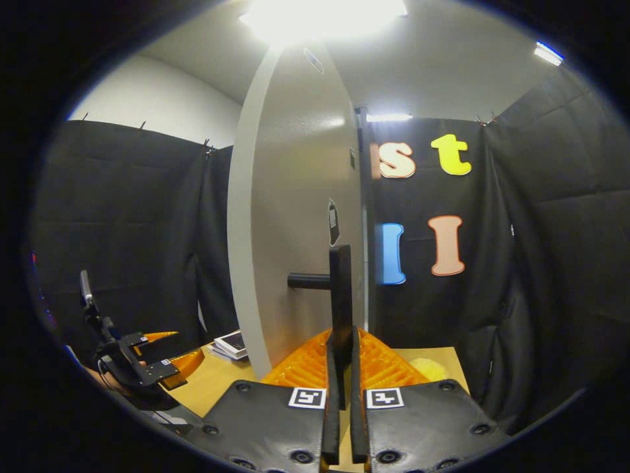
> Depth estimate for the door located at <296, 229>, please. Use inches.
5.4 in, roughly.
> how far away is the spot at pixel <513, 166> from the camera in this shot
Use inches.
19.0 in from the camera.
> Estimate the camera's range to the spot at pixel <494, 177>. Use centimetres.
Around 61.6 cm.
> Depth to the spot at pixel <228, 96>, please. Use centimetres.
Depth: 183.8 cm.
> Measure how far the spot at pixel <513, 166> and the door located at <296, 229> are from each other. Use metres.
0.878 m
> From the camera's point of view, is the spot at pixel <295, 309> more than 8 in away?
no
